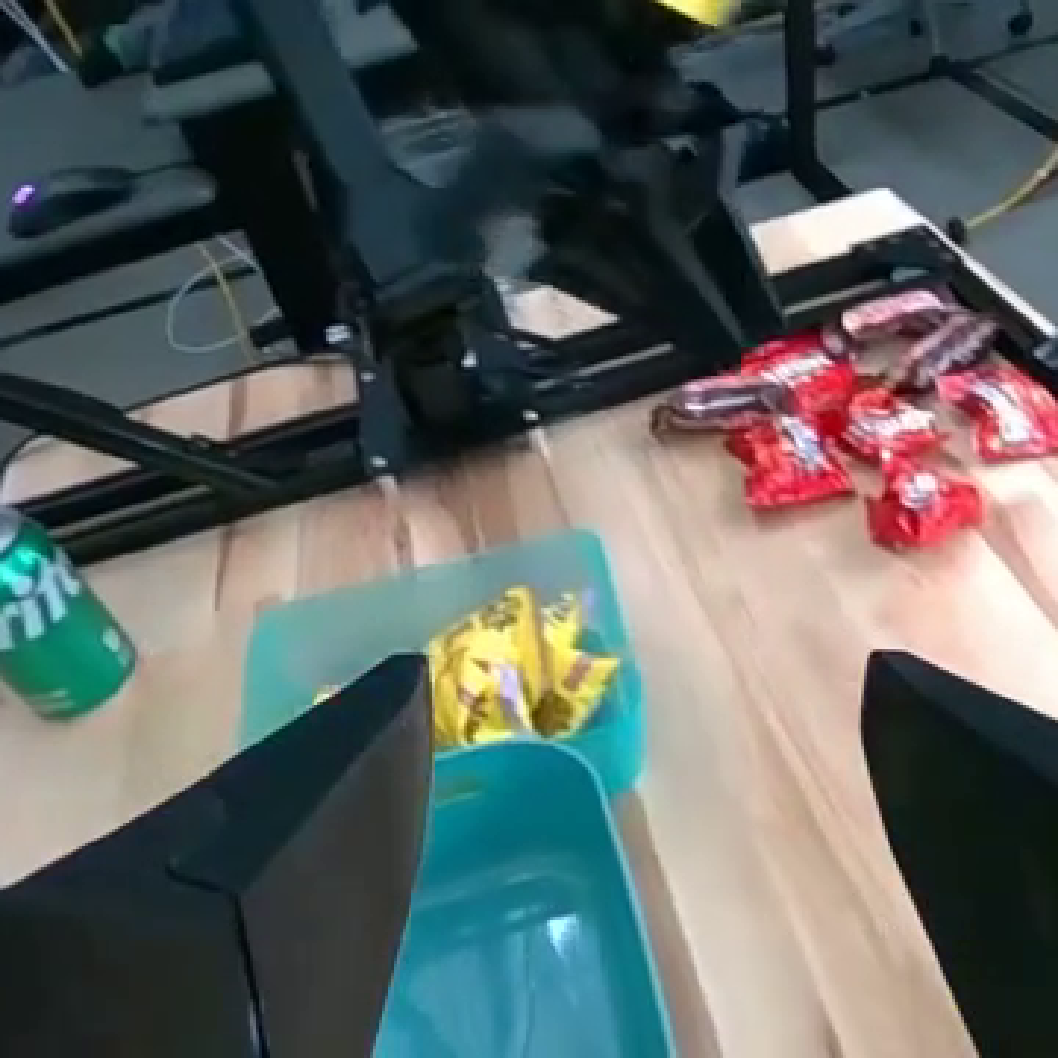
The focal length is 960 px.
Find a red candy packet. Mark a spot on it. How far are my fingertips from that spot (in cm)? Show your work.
Where the fingertips would meet: at (663, 690), depth ~ 10.9 cm
Red candy packet: at (1027, 427), depth ~ 55.6 cm
Ahead = object depth - fingertip depth = 55.6 - 10.9 = 44.7 cm
Right of the fingertips ~ 25.7 cm
Down from the fingertips ~ -7.7 cm
Distance = sqrt(ahead**2 + right**2 + down**2) = sqrt(44.7**2 + 25.7**2 + (-7.7)**2) = 52.1 cm
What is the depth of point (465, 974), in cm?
40.3
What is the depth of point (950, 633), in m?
0.482
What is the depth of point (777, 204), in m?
2.538
